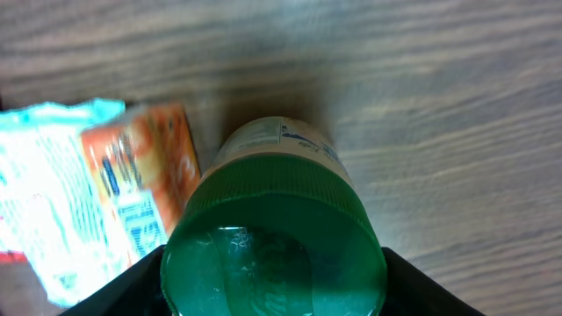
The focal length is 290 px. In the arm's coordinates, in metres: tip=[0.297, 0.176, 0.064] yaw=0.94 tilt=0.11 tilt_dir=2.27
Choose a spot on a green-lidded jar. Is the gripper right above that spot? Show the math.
Green-lidded jar: at (274, 254)
Where the gripper would land: (277, 261)
Error right in the image: about -0.001 m
Error up in the image: about 0.019 m
Image right, in the arm's axes = (cos(yaw), sin(yaw)) = (cos(0.94), sin(0.94)) = (0.590, 0.808)
Image up, in the arm's axes = (-sin(yaw), cos(yaw)) = (-0.808, 0.590)
Move = error right * image right + error up * image up = -0.001 * (0.590, 0.808) + 0.019 * (-0.808, 0.590) = (-0.016, 0.010) m
Target = tip + move = (0.297, 0.176) + (-0.016, 0.010) = (0.281, 0.186) m
Distance to move = sqrt((-0.016)^2 + 0.010^2) = 0.019 m
Lined up (within 0.02 m)? 0.019 < 0.02, so yes
